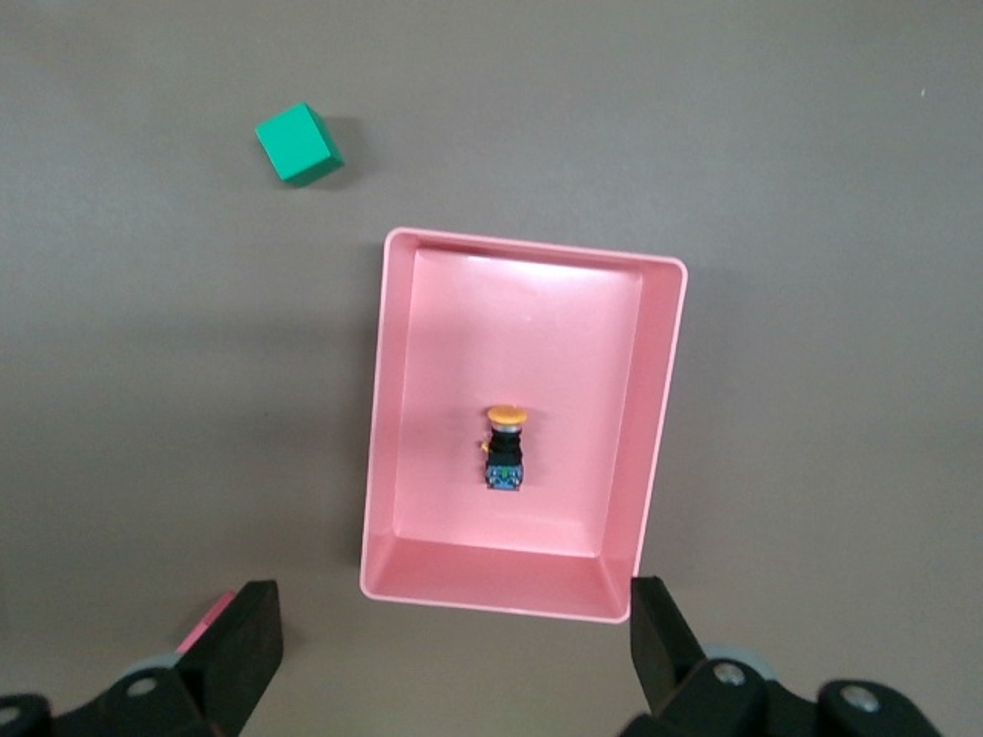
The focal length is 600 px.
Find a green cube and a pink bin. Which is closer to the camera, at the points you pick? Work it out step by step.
Green cube: at (298, 145), depth ≈ 50.2 cm
Pink bin: at (558, 330), depth ≈ 57.8 cm
Depths: 50.2 < 57.8
Answer: green cube
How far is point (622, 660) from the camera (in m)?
0.64
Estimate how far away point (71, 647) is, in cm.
64.8
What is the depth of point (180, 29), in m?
0.53
